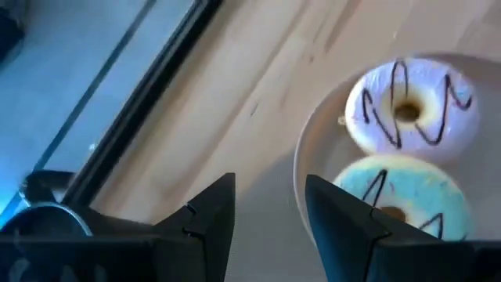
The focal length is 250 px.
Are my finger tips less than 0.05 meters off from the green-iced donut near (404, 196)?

no

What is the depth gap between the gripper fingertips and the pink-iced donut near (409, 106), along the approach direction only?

It's 8.1 centimeters.

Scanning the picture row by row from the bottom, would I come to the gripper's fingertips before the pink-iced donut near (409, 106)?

Yes.

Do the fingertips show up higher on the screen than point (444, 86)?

No.

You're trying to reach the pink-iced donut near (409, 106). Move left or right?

Should be right.

